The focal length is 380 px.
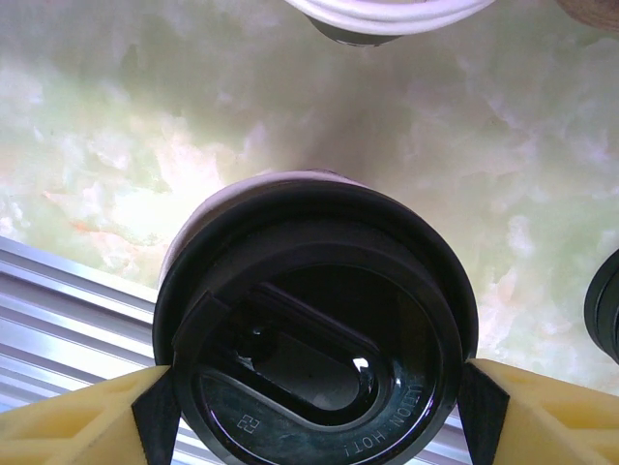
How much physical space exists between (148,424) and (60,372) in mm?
243

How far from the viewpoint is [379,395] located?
0.091m

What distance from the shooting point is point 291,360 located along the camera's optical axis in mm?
88

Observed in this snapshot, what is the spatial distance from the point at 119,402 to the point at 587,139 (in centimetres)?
23.5

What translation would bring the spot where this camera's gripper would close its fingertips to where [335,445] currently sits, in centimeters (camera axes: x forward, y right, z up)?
(0.2, 0.4, -1.7)

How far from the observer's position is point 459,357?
90 millimetres

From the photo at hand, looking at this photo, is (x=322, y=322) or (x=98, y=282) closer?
(x=322, y=322)

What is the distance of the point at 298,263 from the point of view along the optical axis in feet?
0.262

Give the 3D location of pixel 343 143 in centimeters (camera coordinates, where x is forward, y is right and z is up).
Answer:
(20.5, 1.7, 4.8)

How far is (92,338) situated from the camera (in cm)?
25.3

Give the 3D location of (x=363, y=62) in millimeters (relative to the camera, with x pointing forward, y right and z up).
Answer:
(193, 26, 88)

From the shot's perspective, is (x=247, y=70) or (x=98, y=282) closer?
(x=247, y=70)

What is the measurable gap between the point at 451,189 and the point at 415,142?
0.108 feet

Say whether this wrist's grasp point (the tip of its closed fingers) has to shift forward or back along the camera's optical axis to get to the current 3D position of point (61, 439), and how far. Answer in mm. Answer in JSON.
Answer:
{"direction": "back", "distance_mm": 31}

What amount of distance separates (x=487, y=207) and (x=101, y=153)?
222 millimetres

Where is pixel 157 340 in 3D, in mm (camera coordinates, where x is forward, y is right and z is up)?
(97, -40, -28)

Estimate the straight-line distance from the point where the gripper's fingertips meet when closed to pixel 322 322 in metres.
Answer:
0.018

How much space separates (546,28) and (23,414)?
24.3 centimetres

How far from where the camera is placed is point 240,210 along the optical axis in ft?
0.296

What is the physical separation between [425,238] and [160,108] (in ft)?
0.567

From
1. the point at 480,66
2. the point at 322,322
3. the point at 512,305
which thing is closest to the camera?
the point at 322,322

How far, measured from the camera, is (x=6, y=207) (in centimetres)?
22.9

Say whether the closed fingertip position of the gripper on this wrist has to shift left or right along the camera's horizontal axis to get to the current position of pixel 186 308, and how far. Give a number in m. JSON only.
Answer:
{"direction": "left", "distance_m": 0.033}

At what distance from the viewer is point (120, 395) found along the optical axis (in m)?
0.074

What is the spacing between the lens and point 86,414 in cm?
7.0

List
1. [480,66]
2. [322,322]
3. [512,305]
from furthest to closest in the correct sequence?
[512,305] > [480,66] > [322,322]

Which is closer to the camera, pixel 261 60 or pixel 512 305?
pixel 261 60
